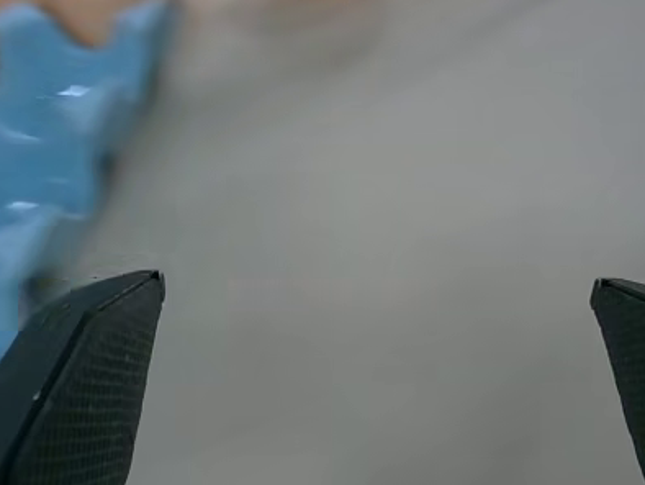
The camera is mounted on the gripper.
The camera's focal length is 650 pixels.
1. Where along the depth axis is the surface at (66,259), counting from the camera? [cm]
18.8cm
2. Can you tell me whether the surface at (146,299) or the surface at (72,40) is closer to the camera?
the surface at (146,299)
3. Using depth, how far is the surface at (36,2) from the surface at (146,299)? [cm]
18.0cm
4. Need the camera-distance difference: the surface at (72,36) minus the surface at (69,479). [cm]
15.5cm
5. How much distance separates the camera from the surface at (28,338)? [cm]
7.1cm
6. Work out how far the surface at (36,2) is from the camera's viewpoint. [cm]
22.9cm
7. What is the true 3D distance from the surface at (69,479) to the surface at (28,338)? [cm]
1.6cm
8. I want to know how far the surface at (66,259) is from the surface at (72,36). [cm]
8.3cm
